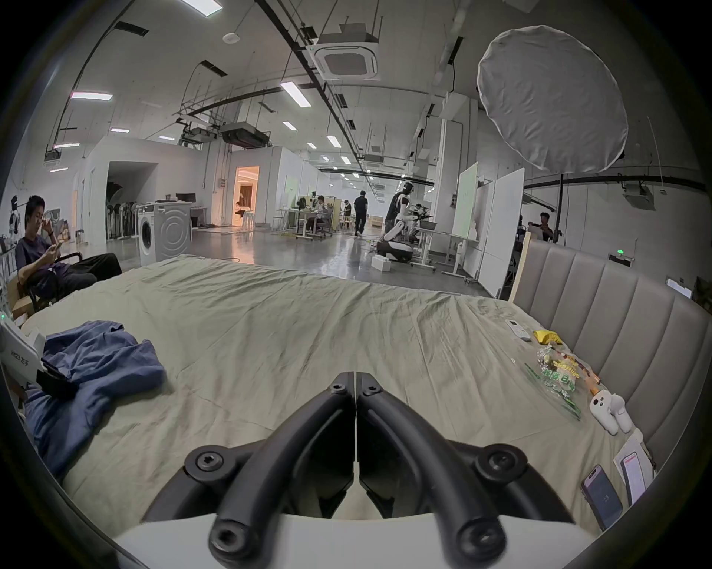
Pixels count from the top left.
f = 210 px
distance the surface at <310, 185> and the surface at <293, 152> about 1473 mm
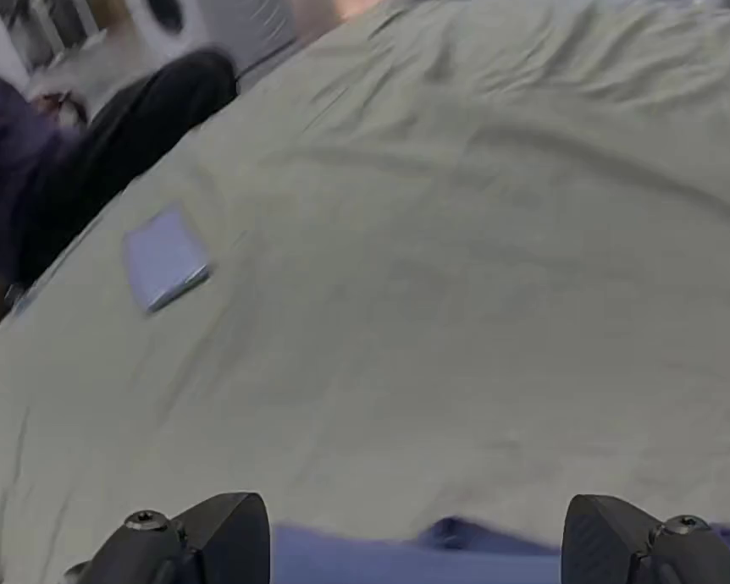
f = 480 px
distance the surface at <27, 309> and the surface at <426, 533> about 560 mm
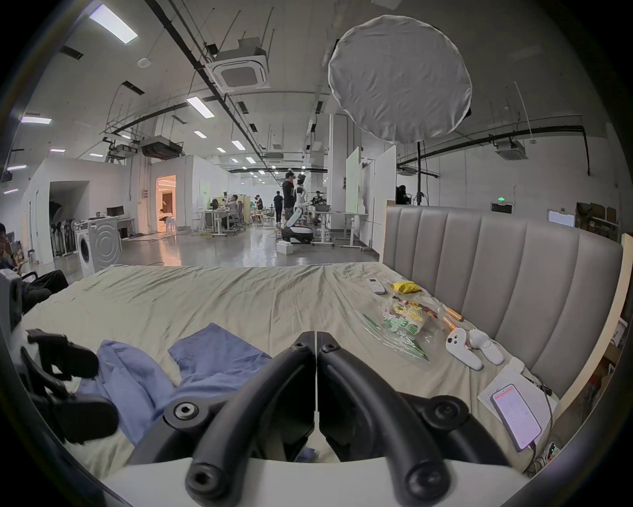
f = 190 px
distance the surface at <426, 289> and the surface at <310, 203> about 3639 mm
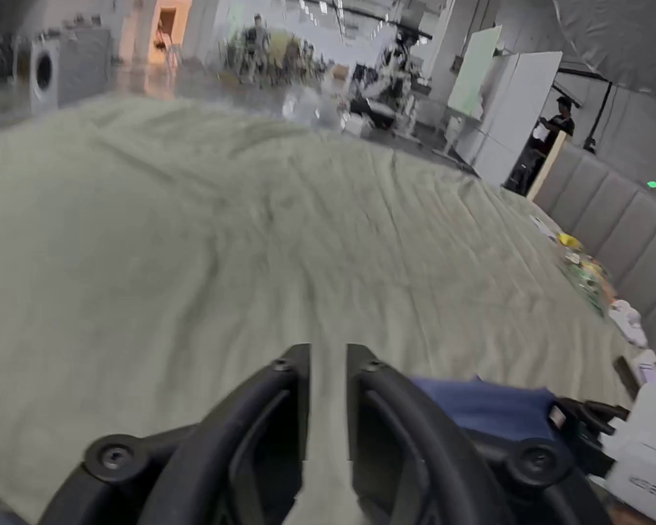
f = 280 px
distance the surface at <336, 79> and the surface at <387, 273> about 6902 mm
